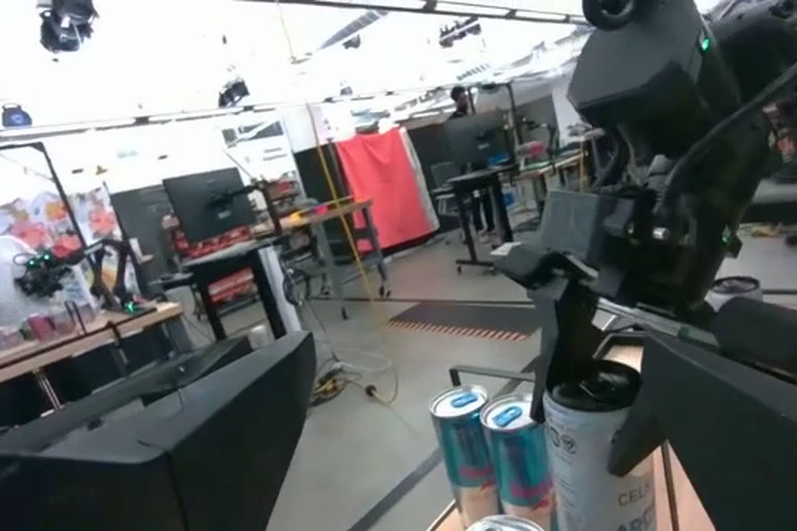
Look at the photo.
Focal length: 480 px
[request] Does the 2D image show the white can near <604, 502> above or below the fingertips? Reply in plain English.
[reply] In the 2D image, the white can near <604, 502> is below the fingertips.
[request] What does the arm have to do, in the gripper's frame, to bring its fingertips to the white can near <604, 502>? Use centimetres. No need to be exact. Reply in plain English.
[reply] To touch the white can near <604, 502>, the robot must shift its gripper 8 centimetres right, 15 centimetres down and 10 centimetres forward.
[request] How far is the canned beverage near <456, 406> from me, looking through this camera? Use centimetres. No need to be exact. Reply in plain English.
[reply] The scene depth at the canned beverage near <456, 406> is 40 centimetres.
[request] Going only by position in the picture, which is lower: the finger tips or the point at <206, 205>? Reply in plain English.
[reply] The finger tips are lower in the picture.
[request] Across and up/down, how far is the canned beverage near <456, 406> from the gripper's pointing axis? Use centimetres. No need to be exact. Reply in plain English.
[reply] The in-plane displacement from the gripper axis to the canned beverage near <456, 406> amounts to 1 centimetre right and 19 centimetres down.
